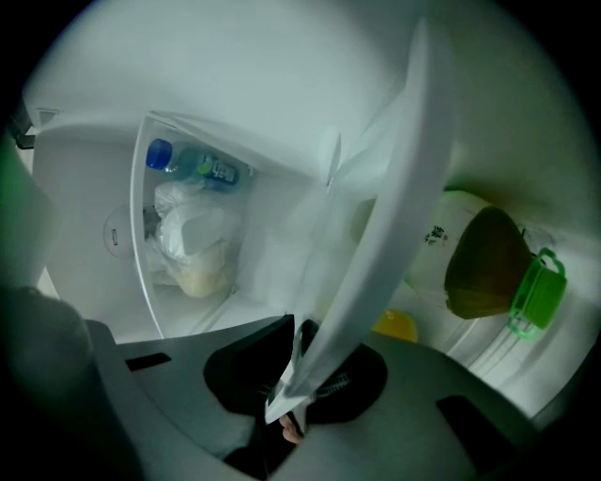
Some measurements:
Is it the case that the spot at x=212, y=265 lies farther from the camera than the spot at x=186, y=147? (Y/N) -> Y
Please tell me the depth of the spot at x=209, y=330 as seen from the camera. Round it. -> 0.29 m
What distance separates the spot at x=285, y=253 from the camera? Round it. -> 0.38 m
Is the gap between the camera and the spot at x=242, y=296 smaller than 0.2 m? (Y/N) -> N
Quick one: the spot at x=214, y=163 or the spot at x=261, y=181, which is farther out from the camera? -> The spot at x=261, y=181
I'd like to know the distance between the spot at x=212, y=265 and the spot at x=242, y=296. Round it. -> 0.19 m
